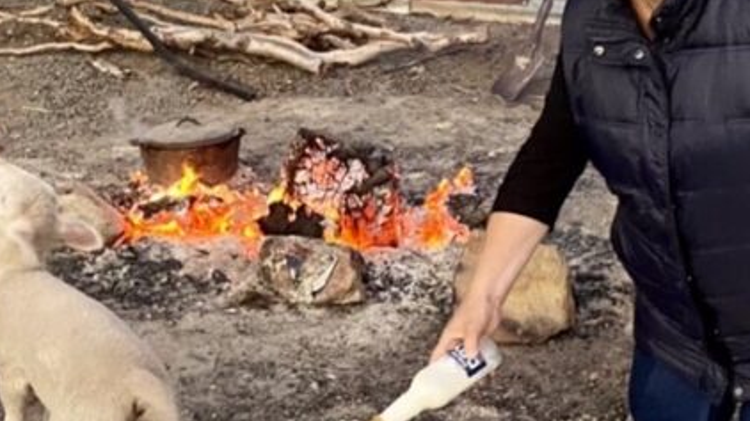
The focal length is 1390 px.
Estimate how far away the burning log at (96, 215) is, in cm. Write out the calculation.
Endpoints: (67, 188), (117, 241)
Real span ~ 25.2 cm
Apparent span = sqrt((117 - 67)**2 + (241 - 188)**2) = 73 px
Distance from the camera = focal length * real span / apparent span = 1390 * 25.2 / 73 = 479.8 cm
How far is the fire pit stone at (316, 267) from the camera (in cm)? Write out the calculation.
Endpoints: (255, 264), (365, 282)
Real span ~ 38.7 cm
Apparent span = sqrt((365 - 255)**2 + (282 - 264)**2) = 111 px
Distance from the camera = focal length * real span / apparent span = 1390 * 38.7 / 111 = 484.6 cm
